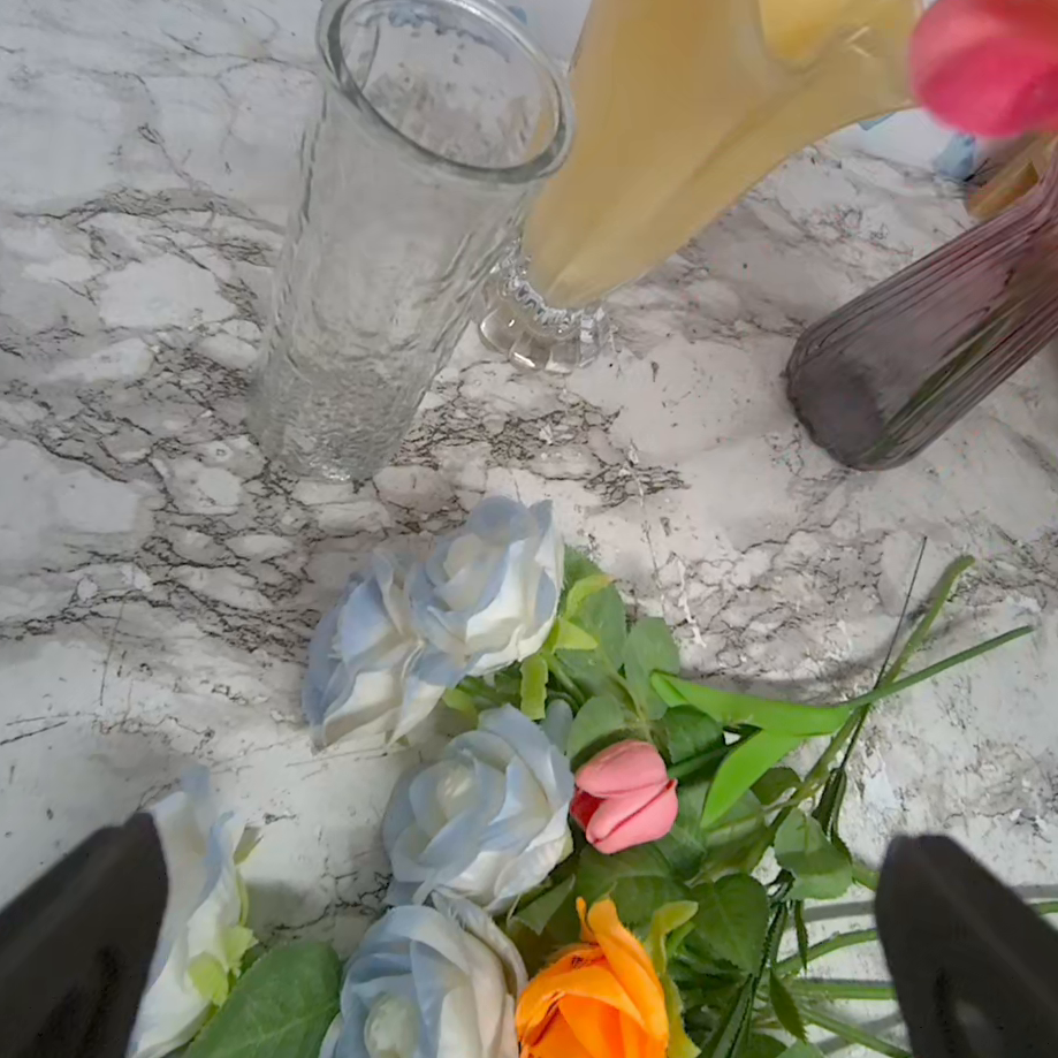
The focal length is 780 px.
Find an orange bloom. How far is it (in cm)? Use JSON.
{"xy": [595, 1007], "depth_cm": 23.4}
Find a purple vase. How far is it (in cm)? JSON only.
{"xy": [926, 341], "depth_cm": 41.8}
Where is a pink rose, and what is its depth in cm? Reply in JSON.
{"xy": [626, 792], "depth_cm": 28.4}
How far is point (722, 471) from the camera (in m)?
0.462
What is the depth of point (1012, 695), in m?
0.475
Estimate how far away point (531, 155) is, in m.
0.239
